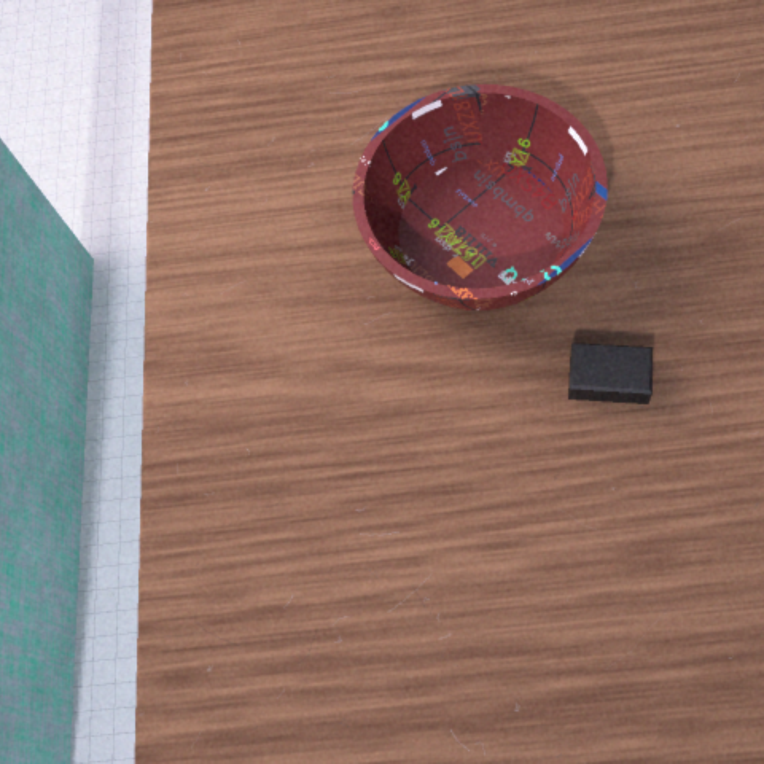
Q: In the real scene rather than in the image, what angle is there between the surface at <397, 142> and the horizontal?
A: 75 degrees
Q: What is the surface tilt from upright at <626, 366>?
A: 90 degrees
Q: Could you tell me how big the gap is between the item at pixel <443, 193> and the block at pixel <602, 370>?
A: 2.6 centimeters
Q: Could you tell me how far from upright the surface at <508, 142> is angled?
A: 24 degrees
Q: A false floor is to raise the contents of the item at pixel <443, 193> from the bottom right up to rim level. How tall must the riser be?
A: 3.4 centimeters
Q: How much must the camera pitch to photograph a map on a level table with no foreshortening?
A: 24 degrees
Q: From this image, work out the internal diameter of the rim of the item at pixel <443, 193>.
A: 10.0 centimeters
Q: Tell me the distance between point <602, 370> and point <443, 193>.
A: 11.9 centimeters
